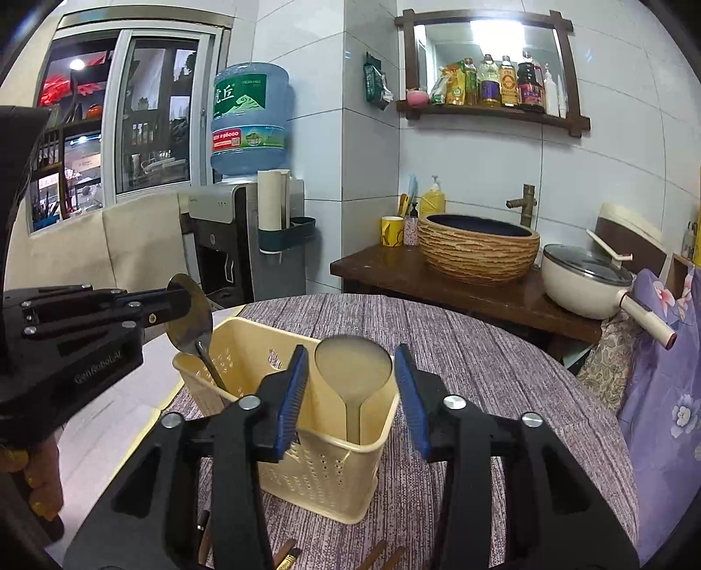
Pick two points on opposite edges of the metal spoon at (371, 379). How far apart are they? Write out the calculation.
True size ≈ 2.5 cm
Opposite edges: (337, 393), (391, 371)
Size in the image = √((391 - 337)² + (393 - 371)²) = 58 px
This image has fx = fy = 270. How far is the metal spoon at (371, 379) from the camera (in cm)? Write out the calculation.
Depth = focal length · true size / size in the image = 270 · 2.5 / 58 = 11.6 cm
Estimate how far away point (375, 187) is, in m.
0.95
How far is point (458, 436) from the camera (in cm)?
6.0
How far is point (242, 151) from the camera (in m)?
0.69
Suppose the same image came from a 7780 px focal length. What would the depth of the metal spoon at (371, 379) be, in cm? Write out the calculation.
Depth = focal length · true size / size in the image = 7780 · 2.5 / 58 = 335.3 cm
